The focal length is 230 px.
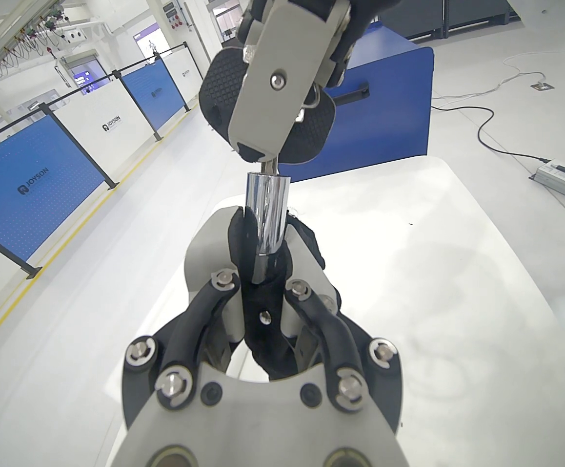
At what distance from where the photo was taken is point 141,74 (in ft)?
12.182

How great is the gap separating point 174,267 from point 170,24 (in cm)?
570.2

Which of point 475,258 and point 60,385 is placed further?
point 60,385

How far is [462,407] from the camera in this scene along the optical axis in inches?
9.85

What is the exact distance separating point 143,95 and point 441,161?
15.631 ft

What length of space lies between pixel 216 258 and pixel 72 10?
6.918 meters

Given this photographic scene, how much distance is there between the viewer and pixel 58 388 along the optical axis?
1067 mm

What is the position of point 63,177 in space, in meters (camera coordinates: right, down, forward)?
(-2.502, -0.645, 2.371)

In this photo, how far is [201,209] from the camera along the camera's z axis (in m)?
1.870

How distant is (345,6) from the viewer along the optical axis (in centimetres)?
6.6

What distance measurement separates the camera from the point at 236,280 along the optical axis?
0.279ft

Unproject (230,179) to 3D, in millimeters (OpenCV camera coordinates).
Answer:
(-476, -493, 2087)

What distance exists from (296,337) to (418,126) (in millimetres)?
666

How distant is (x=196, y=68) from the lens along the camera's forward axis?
5.373 m

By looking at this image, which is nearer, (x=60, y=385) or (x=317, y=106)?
(x=317, y=106)

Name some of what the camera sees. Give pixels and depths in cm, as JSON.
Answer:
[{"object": "key", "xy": [270, 164], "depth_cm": 10.2}, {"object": "lock", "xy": [267, 214], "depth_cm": 10.3}]

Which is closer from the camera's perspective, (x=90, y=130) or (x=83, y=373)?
(x=83, y=373)

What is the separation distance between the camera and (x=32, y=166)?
81.73 inches
